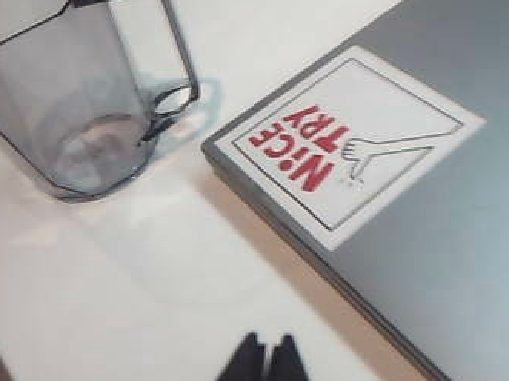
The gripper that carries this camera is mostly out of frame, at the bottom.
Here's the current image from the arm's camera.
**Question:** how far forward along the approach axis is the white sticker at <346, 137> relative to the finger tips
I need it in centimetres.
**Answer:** I'd say 19.8 centimetres.

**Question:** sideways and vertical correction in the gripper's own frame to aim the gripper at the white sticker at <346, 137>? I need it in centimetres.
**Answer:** Move 0.9 centimetres right and 10.2 centimetres down.

